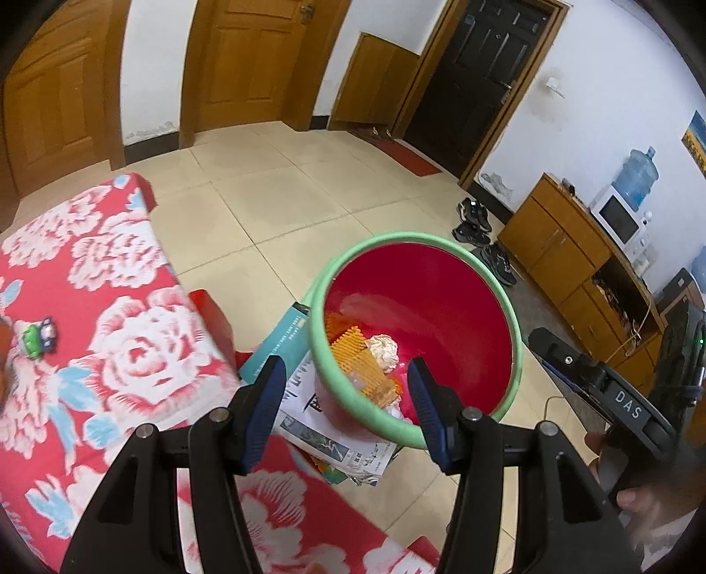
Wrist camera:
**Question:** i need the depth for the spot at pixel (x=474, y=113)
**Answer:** 68.3 inches

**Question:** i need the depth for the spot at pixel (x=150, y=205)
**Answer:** 12.2 inches

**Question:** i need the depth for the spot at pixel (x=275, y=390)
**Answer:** 4.0 inches

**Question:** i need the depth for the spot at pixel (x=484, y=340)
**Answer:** 12.9 inches

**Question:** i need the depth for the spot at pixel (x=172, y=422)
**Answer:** 4.8 inches

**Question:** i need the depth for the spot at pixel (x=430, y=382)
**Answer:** 3.8 inches

